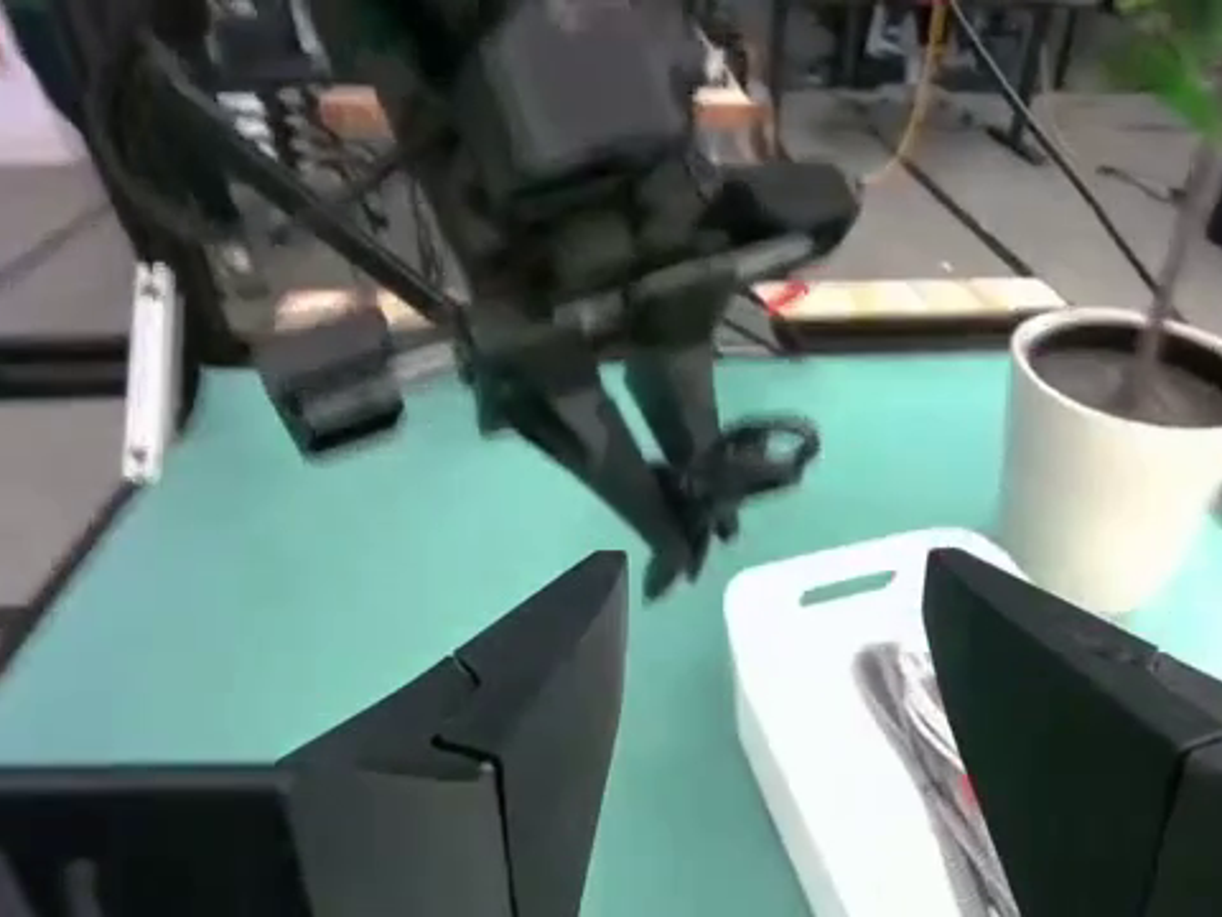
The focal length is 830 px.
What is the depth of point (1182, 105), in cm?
30.6
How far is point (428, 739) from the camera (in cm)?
5.9
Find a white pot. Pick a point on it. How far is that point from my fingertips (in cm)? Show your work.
Where the fingertips would meet: at (799, 593), depth: about 10.9 cm
White pot: at (1116, 482), depth: about 40.3 cm
Ahead = object depth - fingertip depth = 40.3 - 10.9 = 29.4 cm
Right of the fingertips: about 18.5 cm
Down from the fingertips: about -0.4 cm
Total distance = sqrt(ahead^2 + right^2 + down^2) = sqrt(29.4^2 + 18.5^2 + (-0.4)^2) = 34.7 cm
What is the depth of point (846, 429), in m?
0.60
